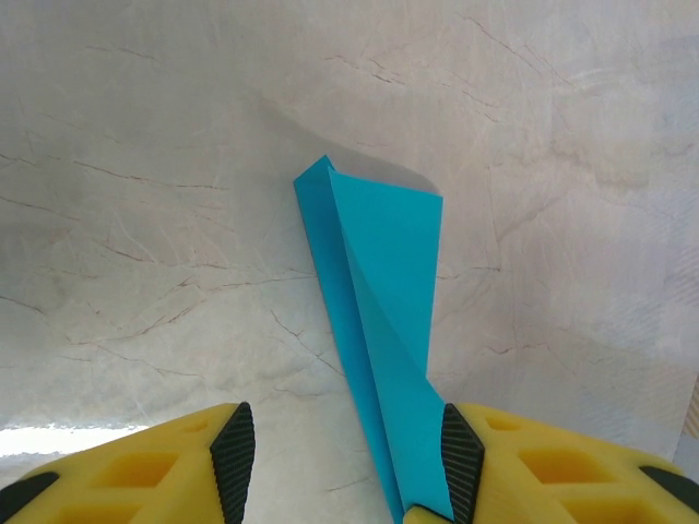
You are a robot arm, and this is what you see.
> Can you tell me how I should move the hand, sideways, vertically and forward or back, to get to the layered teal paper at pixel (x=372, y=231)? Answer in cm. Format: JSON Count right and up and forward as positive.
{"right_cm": 1.2, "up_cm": 0.6, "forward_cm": 9.8}
